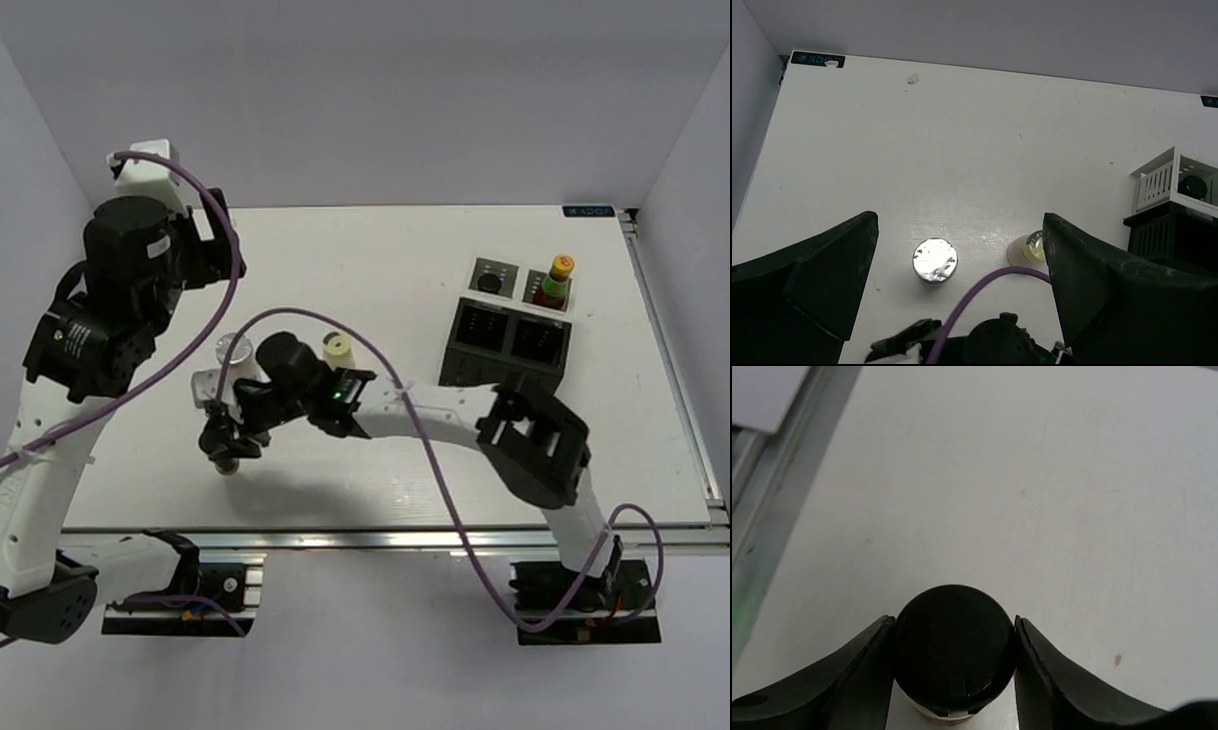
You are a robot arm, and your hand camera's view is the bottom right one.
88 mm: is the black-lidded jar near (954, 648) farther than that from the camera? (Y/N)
Y
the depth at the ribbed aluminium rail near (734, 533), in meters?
Roughly 0.260 m from the viewpoint.
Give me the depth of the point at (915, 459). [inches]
The camera is 11.1 in from the point at (915, 459).
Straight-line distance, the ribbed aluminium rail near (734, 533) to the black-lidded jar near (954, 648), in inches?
Roughly 8.0 in.
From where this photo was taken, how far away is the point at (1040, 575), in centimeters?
Maybe 25.5 cm.
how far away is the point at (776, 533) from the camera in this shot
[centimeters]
Close to 26.4 cm.
